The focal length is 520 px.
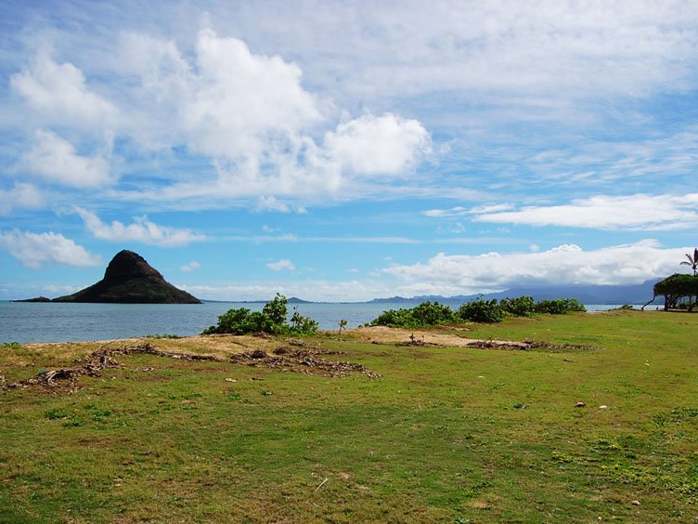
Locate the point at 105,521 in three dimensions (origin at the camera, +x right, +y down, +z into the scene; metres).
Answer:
(-3.45, 3.69, 7.44)

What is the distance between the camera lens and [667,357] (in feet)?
81.6

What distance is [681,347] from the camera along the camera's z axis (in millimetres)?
29066

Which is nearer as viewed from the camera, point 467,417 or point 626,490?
point 626,490

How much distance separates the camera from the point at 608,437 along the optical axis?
1154cm

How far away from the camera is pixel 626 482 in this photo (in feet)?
29.6

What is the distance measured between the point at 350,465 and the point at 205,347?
14485 mm

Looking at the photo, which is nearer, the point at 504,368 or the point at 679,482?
the point at 679,482

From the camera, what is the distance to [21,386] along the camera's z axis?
14.8m

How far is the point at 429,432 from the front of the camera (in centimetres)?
1201

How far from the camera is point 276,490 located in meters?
8.66

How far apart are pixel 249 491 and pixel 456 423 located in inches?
236

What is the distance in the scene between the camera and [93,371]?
16.7 metres

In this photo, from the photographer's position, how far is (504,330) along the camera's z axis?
40804 millimetres

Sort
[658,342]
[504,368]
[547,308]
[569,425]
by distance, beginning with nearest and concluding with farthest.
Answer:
[569,425] → [504,368] → [658,342] → [547,308]

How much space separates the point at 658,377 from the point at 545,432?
9533 mm

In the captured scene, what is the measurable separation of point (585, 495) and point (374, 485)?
344cm

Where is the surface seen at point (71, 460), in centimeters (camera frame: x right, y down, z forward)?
(-505, 362, 958)

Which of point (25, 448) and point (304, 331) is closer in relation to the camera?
point (25, 448)

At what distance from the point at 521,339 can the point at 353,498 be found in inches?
1107

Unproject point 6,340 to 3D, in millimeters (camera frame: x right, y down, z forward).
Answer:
(-26320, 6055, 40327)

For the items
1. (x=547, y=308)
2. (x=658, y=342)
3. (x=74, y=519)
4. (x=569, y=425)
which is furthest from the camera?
(x=547, y=308)

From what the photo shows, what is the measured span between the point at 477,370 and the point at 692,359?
440 inches
